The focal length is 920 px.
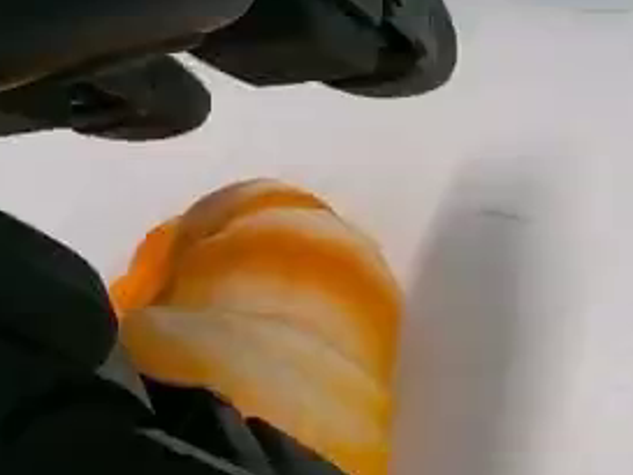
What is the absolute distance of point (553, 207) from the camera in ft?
0.751

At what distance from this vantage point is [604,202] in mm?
224

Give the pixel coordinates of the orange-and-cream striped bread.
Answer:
[267, 332]

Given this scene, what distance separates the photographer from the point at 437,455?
0.646 ft

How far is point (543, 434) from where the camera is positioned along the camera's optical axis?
191mm

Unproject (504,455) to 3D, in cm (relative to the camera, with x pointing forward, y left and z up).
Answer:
(19.1, -3.9, -4.5)

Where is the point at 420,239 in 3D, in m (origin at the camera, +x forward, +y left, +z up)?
(0.238, -0.027, -0.001)

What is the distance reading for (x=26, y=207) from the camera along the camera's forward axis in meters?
0.319

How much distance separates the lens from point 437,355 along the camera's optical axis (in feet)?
0.700

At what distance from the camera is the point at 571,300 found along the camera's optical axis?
0.209 m

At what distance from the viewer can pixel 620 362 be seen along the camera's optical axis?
0.195 metres
